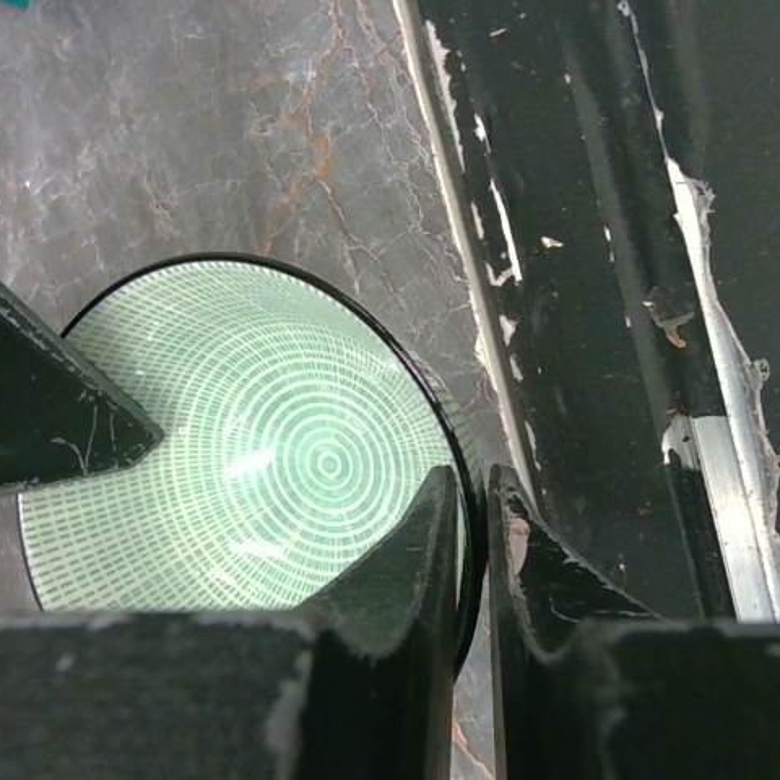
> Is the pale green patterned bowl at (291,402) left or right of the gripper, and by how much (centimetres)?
It's 4.6 centimeters to the left.
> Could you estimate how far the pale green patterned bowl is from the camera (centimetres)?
Estimated at 17.7 centimeters.
